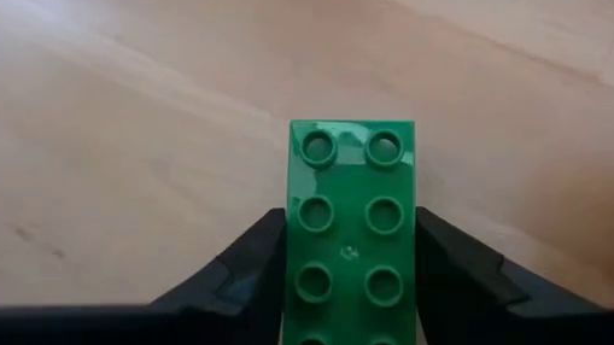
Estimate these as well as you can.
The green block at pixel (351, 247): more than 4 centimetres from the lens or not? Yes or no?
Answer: yes
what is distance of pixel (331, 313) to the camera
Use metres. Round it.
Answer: Its depth is about 0.09 metres.
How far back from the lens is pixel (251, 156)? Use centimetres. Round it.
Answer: It's roughly 13 centimetres from the lens.
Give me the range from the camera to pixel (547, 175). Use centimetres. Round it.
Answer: That's 11 centimetres.
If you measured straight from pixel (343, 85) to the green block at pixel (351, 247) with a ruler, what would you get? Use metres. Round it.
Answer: About 0.05 metres, straight-line.
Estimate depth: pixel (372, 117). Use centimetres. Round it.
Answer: It's about 12 centimetres away.
